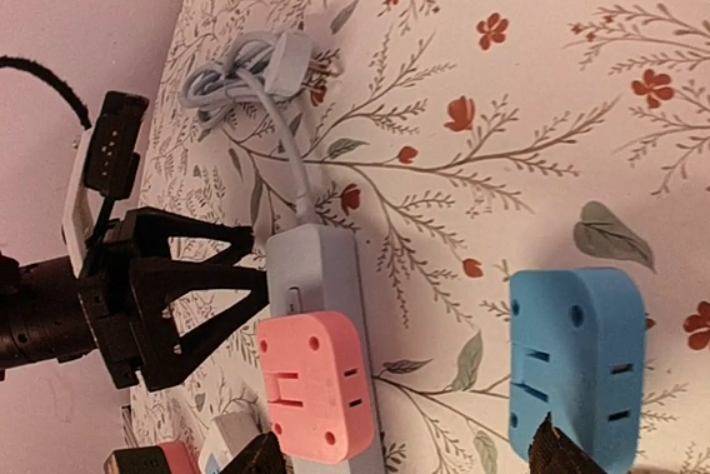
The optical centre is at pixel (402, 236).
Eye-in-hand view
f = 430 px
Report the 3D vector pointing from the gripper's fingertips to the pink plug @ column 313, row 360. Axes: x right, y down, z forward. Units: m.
(-0.037, -0.002, 0.070)
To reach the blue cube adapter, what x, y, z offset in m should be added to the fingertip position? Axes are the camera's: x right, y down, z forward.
(0.044, -0.031, 0.010)
